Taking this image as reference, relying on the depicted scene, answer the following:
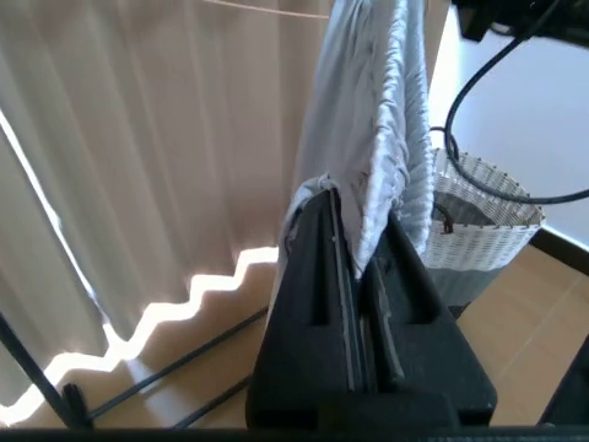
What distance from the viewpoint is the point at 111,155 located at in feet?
2.939

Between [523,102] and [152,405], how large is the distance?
58.63 inches

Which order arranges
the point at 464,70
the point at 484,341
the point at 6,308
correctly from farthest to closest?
the point at 464,70 > the point at 484,341 > the point at 6,308

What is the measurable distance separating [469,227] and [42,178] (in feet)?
3.033

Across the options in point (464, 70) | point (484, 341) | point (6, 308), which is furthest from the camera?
point (464, 70)

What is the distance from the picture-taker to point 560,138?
1297 mm

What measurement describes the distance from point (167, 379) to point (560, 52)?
4.963 ft

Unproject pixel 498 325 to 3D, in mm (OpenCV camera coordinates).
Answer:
(618, 317, 1177)

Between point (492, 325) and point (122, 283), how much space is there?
106.9cm

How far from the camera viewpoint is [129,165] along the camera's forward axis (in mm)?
926

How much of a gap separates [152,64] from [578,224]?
1.422m

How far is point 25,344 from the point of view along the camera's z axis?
1007 mm

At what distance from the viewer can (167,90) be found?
0.904m

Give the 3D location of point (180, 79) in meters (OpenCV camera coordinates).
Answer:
(-0.252, -0.317, 0.909)

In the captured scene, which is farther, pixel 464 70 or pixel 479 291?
pixel 464 70

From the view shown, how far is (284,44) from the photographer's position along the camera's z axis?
103.0 centimetres

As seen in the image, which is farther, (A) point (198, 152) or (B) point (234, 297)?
(B) point (234, 297)

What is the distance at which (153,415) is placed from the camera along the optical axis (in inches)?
39.92

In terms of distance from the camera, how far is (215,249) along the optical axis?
123.3cm

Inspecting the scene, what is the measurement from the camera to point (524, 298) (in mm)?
1250

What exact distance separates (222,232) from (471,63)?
106.3cm

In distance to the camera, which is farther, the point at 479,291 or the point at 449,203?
the point at 449,203

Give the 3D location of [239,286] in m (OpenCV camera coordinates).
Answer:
(-0.177, 0.214, 1.325)
